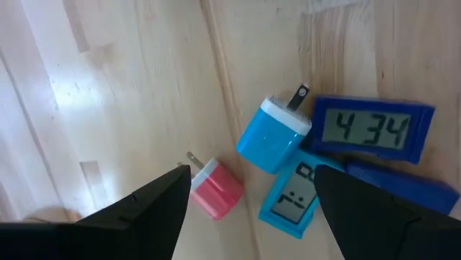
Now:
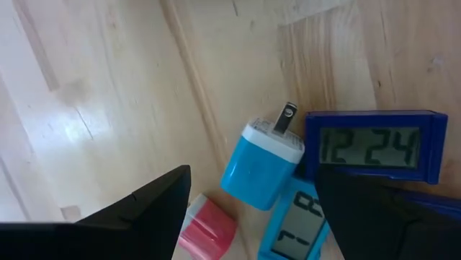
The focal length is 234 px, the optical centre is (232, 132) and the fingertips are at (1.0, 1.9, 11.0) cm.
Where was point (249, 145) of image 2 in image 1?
[265, 116]
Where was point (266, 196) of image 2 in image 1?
[273, 161]
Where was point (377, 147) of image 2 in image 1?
[373, 129]
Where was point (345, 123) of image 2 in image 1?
[349, 106]
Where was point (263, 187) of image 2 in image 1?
[273, 153]
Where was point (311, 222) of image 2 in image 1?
[308, 189]
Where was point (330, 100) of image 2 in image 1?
[339, 84]
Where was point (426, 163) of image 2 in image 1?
[411, 147]
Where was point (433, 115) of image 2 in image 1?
[423, 107]
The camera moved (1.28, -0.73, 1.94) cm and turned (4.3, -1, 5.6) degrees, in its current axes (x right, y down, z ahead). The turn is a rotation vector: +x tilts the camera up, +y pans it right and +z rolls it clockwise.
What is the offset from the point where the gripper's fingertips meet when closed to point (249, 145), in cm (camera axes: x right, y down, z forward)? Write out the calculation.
Match in image 1: (265, 116)
Lens distortion: small
With the camera's turn undone = (265, 116) rotated by (-4.3, 1, -5.6) degrees = (268, 130)
Disparity in x = 268 - 249 = 19 px
Pixels from centre = 268 - 232 = 36 px
Depth = (focal length * move right - pixels from centre * move ahead) / disparity = (234 * 1.28 - 36 * 1.94) / 19 = (299.52 - 69.84) / 19 = 229.68 / 19 = 12.1 cm
Right of the camera = (x - centre x) * depth / focal length = (249 - 232) * 12.1 / 234 = 0.9 cm
Down from the camera = (y - centre y) * depth / focal length = (145 - 132) * 12.1 / 234 = 0.7 cm
From the fingertips = (right, down, depth) - fingertips = (0.9, 0.7, 12.1) - (1.0, 1.9, 11.0) = (-0.1, -1.2, 1.1) cm
Is that point where the fingertips would close? maybe
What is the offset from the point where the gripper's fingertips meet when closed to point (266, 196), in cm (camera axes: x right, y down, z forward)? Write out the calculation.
Match in image 1: (273, 161)
Lens distortion: small
With the camera's turn undone = (273, 161) rotated by (-4.3, 1, -5.6) degrees = (281, 175)
Disparity in y = 175 - 196 = -21 px
Pixels from centre = 175 - 132 = 43 px
Depth = (focal length * move down - pixels from centre * move ahead) / disparity = (234 * (-0.73) - 43 * 1.94) / (-21) = (-170.82 - 83.42) / (-21) = -254.24 / (-21) = 12.1 cm
Right of the camera = (x - centre x) * depth / focal length = (266 - 232) * 12.1 / 234 = 1.8 cm
Down from the camera = (y - centre y) * depth / focal length = (196 - 132) * 12.1 / 234 = 3.3 cm
From the fingertips = (right, down, depth) - fingertips = (1.8, 3.3, 12.1) - (1.0, 1.9, 11.0) = (0.8, 1.4, 1.1) cm
Is that point where the fingertips would close? maybe
